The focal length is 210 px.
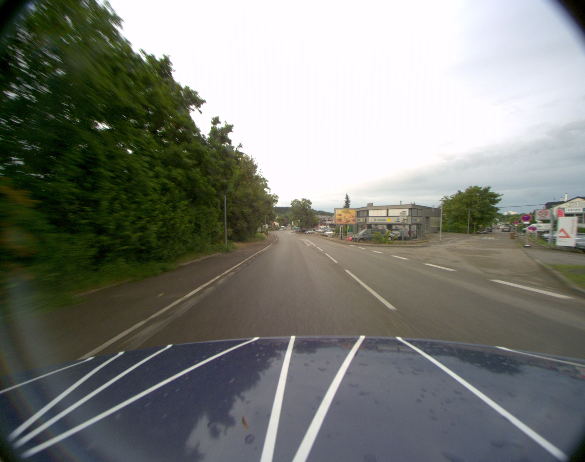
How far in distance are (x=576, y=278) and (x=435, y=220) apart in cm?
4780

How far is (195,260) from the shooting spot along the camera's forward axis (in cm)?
987

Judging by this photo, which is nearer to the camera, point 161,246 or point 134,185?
point 134,185

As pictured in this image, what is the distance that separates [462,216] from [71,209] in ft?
222

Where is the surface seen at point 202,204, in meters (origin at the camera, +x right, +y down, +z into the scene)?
(-4.40, -1.39, 9.91)

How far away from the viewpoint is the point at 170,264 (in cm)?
901

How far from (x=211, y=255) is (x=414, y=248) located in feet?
52.5

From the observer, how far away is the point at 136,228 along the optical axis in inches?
232

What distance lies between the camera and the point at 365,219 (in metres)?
42.3

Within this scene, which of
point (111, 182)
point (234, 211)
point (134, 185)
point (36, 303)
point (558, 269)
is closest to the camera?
point (36, 303)

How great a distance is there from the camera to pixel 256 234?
3063 centimetres

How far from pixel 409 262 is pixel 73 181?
1216cm

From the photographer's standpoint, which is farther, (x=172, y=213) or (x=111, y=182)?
(x=172, y=213)

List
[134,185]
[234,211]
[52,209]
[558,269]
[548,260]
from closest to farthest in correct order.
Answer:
[52,209]
[134,185]
[558,269]
[548,260]
[234,211]

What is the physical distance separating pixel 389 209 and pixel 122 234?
39681 mm

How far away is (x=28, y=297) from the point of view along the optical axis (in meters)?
3.90

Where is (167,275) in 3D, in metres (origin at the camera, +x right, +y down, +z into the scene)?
(-4.42, 1.47, 7.18)

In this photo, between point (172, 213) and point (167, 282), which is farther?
point (172, 213)

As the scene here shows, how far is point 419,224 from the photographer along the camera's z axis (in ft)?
128

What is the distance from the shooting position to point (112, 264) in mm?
5785

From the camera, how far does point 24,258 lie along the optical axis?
3.71 meters

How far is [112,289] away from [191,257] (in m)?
4.71

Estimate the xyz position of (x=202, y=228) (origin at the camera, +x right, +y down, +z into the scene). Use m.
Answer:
(-4.83, -0.24, 10.85)
